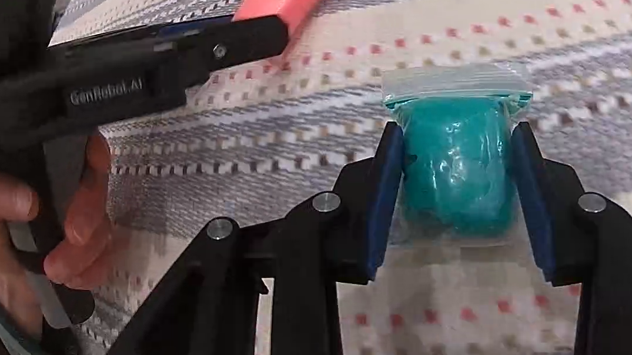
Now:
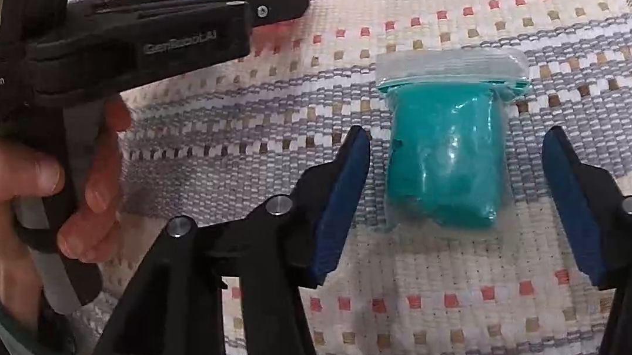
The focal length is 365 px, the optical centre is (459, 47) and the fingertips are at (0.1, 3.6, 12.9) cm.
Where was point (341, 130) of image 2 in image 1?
[354, 148]
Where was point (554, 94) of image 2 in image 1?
[564, 112]
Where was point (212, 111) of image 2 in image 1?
[221, 128]
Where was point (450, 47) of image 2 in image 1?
[459, 65]
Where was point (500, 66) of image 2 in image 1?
[507, 82]
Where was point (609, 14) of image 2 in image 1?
[616, 32]
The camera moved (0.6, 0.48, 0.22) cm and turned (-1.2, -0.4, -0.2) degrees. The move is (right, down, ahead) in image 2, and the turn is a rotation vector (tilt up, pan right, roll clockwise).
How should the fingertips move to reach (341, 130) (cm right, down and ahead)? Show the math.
Match in image 1: (354, 148)
Lens distortion: small
With the camera's turn undone = (354, 148) rotated by (1.2, 0.4, 0.2) degrees = (357, 139)
Shift in x = 357 - 341 = 16 px
Pixels from centre = 357 - 459 = -102 px
Depth = (focal length * move right - pixels from centre * move ahead) / shift = (365 * 0.6 - (-102) * 0.22) / 16 = (219 - (-22.44)) / 16 = 241.44 / 16 = 15.1 cm
Right of the camera: about -5.2 cm
Down from the camera: about 3.6 cm
From the fingertips = (right, down, depth) - fingertips = (-5.2, 3.6, 15.1) - (0.1, 3.6, 12.9) = (-5.3, 0.0, 2.2) cm
Between the fingers? no
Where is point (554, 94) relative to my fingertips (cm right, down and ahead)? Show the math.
Match in image 1: (564, 112)
Lens distortion: too large to triangulate
Depth by eye: about 14.3 cm
Right of the camera = (x - centre x) * depth / focal length = (554 - 459) * 14.3 / 365 = 3.7 cm
Down from the camera = (y - centre y) * depth / focal length = (94 - 47) * 14.3 / 365 = 1.8 cm
From the fingertips = (right, down, depth) - fingertips = (3.7, 1.8, 14.3) - (0.1, 3.6, 12.9) = (3.6, -1.8, 1.4) cm
Between the fingers? no
